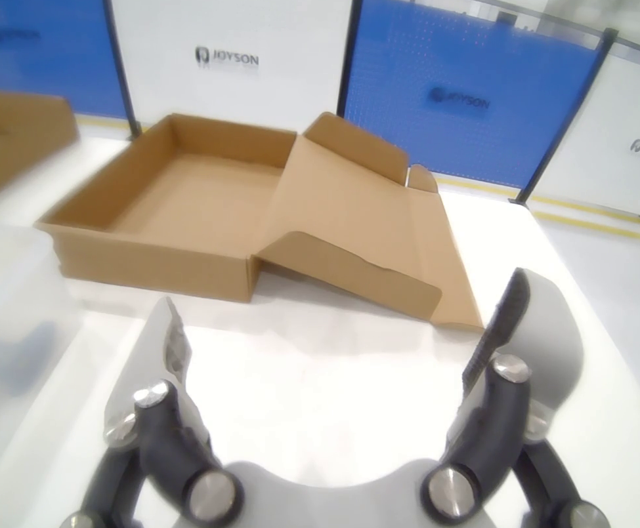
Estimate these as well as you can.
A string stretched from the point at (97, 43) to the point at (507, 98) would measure 107.3 in.
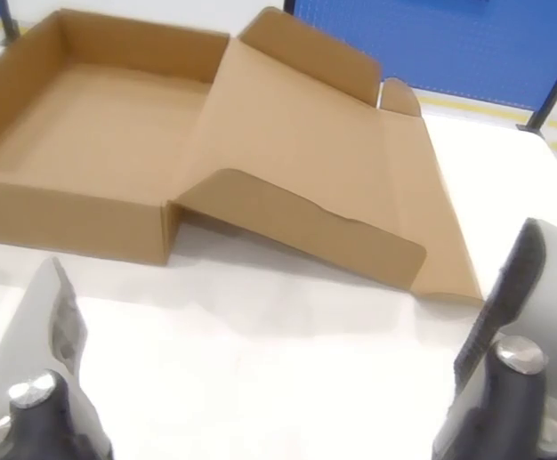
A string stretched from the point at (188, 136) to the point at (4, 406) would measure 16.5 in.
